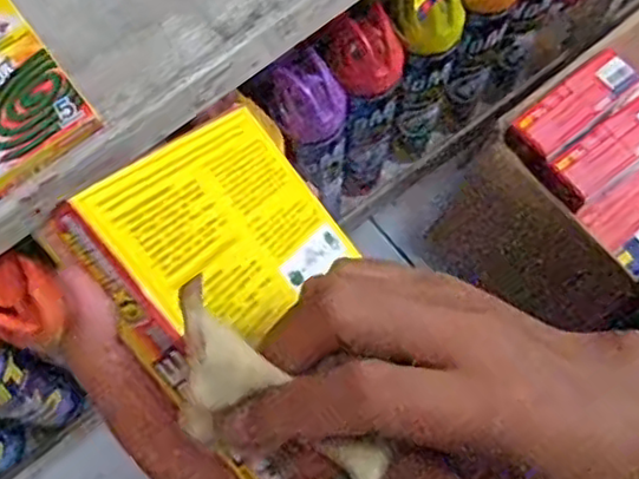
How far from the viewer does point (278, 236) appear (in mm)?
330

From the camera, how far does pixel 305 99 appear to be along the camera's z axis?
57.4cm

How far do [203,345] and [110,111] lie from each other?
0.699ft

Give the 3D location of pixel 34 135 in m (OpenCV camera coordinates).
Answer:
(-0.142, -0.053, 0.364)

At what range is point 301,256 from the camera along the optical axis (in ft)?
1.09

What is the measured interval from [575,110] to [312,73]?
0.878 ft

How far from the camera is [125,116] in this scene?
1.273 ft

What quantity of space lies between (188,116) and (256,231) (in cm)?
10.9

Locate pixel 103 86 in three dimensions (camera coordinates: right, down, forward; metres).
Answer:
(-0.119, -0.084, 0.400)

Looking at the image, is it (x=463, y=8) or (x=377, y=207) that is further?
(x=377, y=207)

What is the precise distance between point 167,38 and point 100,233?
0.19 meters

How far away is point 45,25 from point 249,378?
28.4 cm

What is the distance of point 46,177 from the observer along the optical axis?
37.3 cm

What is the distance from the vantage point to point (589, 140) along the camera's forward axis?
677mm

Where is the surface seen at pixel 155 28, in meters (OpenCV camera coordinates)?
(-0.094, -0.121, 0.416)

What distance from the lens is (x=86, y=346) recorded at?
0.848ft

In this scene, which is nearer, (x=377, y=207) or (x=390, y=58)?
(x=390, y=58)

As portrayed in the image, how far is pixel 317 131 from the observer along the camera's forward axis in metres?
0.61

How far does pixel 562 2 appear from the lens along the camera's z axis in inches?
30.03

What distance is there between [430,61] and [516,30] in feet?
0.43
